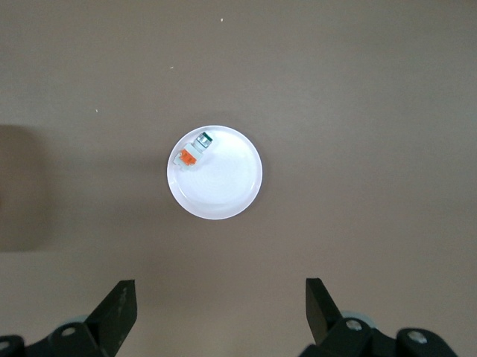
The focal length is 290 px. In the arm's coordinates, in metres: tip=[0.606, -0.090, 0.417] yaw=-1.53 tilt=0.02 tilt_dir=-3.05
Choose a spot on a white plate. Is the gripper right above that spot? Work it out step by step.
White plate: at (220, 185)
Spot straight below the gripper: (232, 181)
Gap right in the picture ≈ -0.022 m
Gap up in the picture ≈ -0.008 m
Picture right, in the arm's axes = (cos(yaw), sin(yaw)) = (cos(-1.53), sin(-1.53)) = (0.041, -0.999)
Picture up, in the arm's axes = (-sin(yaw), cos(yaw)) = (0.999, 0.041)
Move = gap right × picture right + gap up × picture up = -0.022 × (0.041, -0.999) + (-0.008) × (0.999, 0.041) = (-0.009, 0.022) m
Target = tip + move = (0.606, -0.090) + (-0.009, 0.022) = (0.597, -0.068) m
Distance to move = √((-0.009)² + 0.022²) = 0.024 m
Lined up (within 0.02 m)? 0.024 ≥ 0.02, so no
